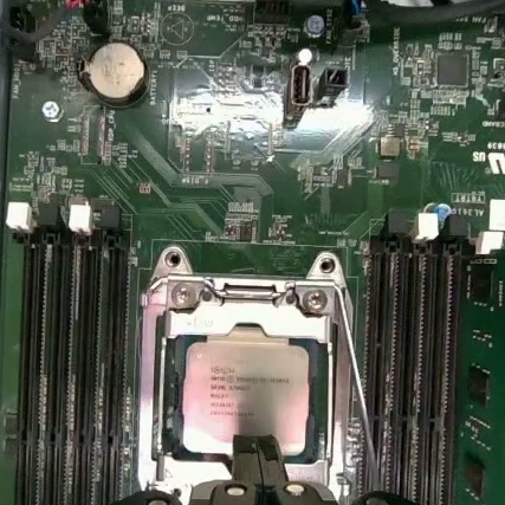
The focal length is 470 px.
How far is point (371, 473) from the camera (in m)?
0.169
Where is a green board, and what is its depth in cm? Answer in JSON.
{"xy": [207, 174], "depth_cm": 17.1}
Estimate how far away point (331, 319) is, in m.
0.167
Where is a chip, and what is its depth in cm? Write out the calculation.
Position in the image: (451, 64)
Edge pixels: (452, 53), (452, 85)
Span in pixels = 85 − 53 = 32 px
Physical span ≈ 1.2 cm
Distance from the camera = focal length × physical span / span in pixels = 470 × 1.2 / 32 = 17.6 cm
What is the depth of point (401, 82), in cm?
17.2
